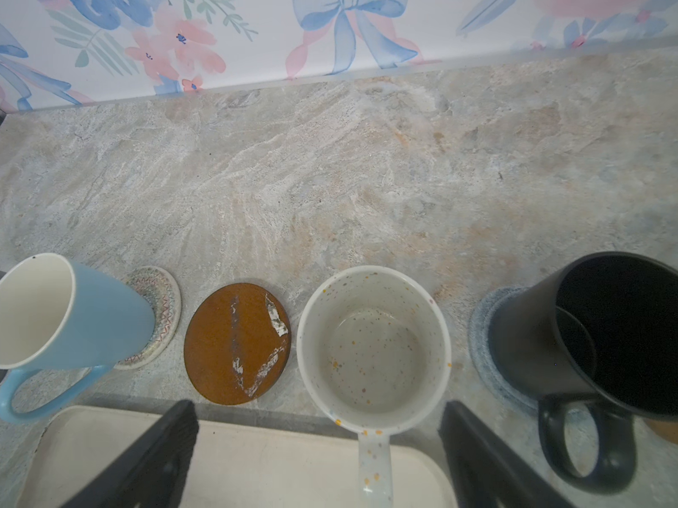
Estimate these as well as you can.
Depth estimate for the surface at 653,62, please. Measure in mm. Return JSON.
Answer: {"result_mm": 347}
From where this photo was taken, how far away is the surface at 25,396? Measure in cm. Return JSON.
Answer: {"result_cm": 28.8}
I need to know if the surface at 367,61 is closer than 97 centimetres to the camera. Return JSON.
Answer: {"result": true}
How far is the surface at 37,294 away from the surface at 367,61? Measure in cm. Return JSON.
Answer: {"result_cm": 46.2}
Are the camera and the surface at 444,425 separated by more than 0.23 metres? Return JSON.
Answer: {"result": false}
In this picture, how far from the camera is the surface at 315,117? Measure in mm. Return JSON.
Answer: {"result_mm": 381}
